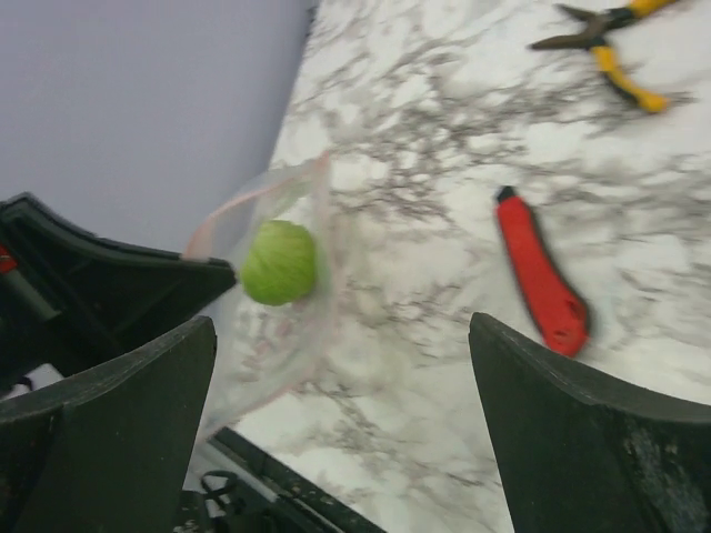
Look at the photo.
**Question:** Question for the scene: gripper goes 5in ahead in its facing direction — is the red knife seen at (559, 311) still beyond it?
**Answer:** no

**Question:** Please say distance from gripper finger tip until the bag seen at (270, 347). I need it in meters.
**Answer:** 0.429m

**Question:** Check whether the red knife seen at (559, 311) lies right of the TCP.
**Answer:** yes

